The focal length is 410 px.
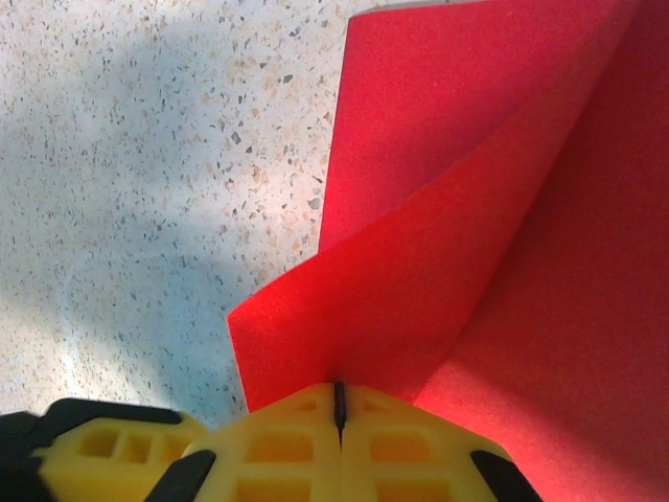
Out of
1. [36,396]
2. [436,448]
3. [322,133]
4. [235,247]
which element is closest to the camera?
[436,448]

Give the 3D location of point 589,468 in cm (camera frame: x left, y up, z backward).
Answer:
(-5.4, -4.5, -8.7)

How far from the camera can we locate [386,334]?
89mm

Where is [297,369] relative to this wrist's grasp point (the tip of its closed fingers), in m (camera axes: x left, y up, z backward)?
(0.011, 0.007, -0.005)

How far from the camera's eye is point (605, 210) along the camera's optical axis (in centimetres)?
8.0

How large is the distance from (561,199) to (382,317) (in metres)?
0.04

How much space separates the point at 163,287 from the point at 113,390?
0.08 meters

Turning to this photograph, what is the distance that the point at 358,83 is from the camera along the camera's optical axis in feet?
0.36

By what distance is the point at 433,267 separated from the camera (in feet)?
0.27

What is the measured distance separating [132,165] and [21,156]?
0.410 feet

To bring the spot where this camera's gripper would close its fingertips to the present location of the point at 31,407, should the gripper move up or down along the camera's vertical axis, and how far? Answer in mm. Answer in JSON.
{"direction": "down", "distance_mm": 72}

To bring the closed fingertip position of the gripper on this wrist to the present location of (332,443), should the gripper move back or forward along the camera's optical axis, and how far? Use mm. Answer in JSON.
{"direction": "back", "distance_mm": 28}

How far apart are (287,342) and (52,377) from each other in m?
0.24

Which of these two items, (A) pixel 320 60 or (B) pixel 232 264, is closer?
(A) pixel 320 60

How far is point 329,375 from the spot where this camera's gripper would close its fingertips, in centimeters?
0.8

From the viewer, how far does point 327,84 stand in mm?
116

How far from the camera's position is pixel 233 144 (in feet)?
0.46

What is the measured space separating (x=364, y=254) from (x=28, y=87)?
252mm

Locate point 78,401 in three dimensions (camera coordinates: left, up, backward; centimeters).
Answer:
(8.4, -4.8, -13.2)

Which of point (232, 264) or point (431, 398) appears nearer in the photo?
point (431, 398)

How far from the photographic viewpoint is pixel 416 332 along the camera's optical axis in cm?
9.1

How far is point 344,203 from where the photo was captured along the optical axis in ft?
0.38

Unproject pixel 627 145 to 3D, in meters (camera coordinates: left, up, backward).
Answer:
(-0.055, 0.020, -0.076)

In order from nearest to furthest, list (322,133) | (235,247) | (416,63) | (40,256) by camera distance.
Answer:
(416,63)
(322,133)
(235,247)
(40,256)

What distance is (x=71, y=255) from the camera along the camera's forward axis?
0.22 metres

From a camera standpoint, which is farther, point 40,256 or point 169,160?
point 40,256

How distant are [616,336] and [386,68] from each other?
0.08 metres
